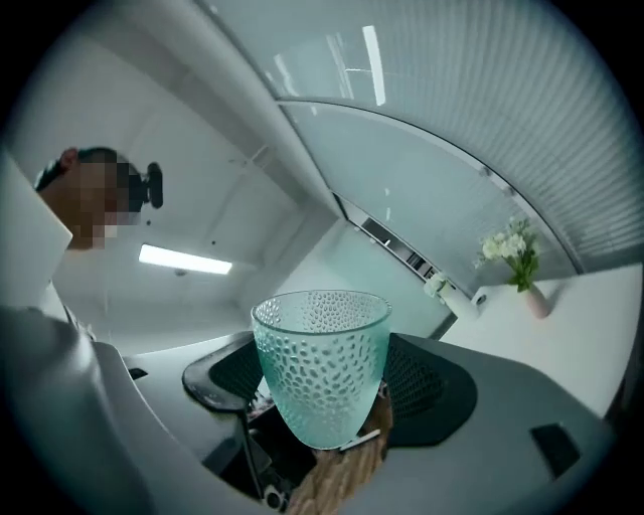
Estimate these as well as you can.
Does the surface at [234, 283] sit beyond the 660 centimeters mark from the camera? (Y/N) N
